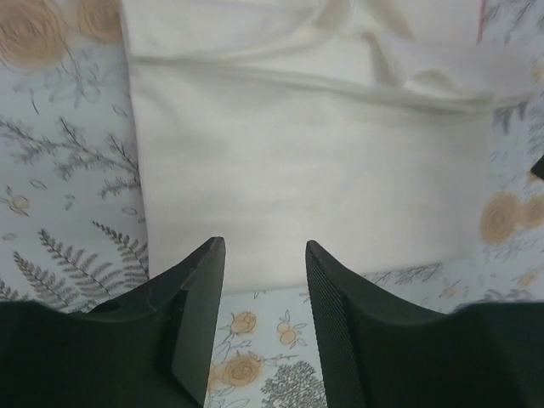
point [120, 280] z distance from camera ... 212 mm
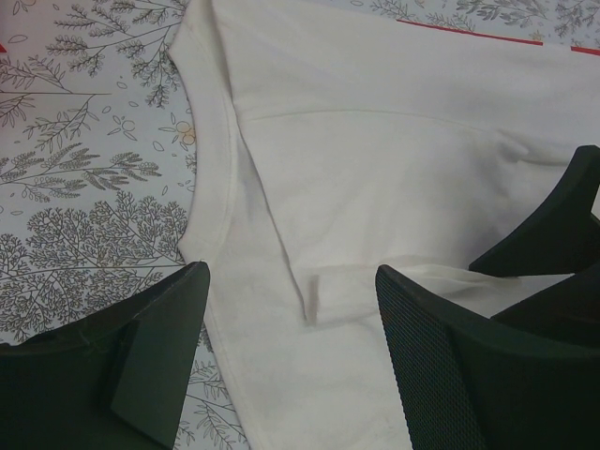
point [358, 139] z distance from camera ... 298 mm
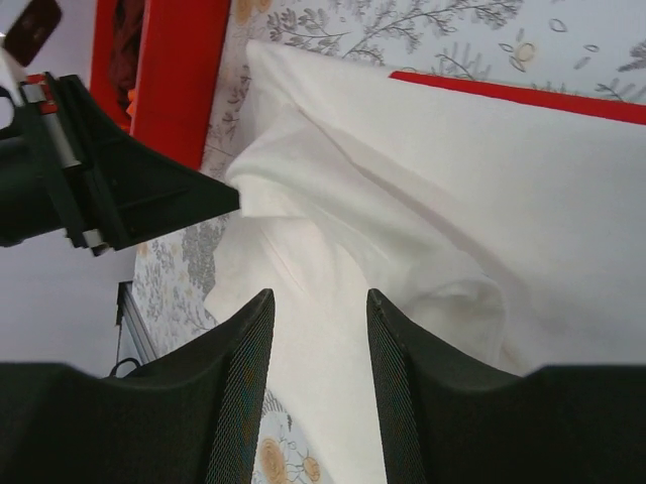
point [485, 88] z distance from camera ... 176 mm
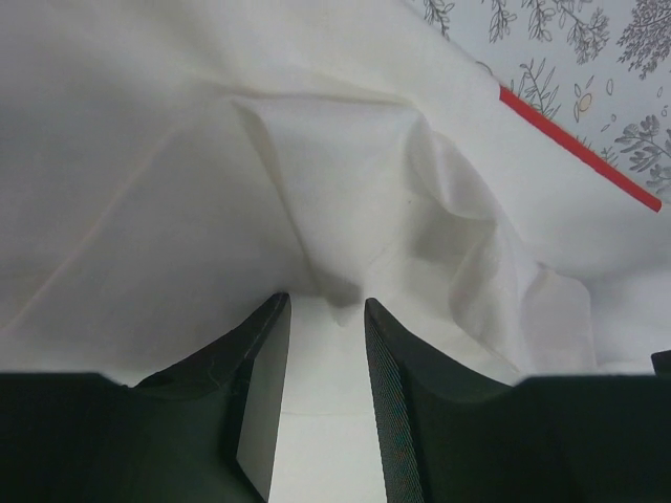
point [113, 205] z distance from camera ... 109 mm
